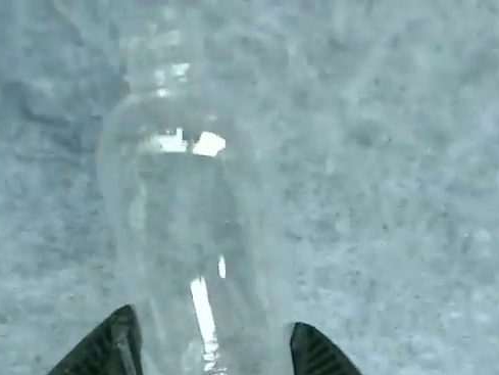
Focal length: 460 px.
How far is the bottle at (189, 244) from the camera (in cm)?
13.6
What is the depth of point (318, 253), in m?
0.137
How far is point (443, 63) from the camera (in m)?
0.121
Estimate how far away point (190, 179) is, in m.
0.129
